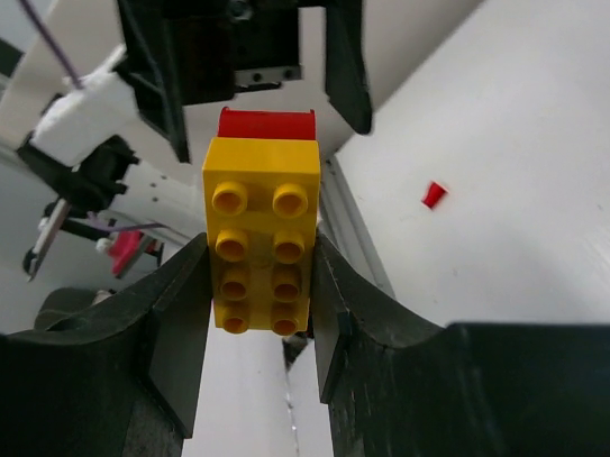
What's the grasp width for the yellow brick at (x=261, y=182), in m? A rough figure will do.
0.03 meters
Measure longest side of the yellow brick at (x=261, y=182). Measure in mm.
62 millimeters
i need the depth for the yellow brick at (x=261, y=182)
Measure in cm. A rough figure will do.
12 centimeters
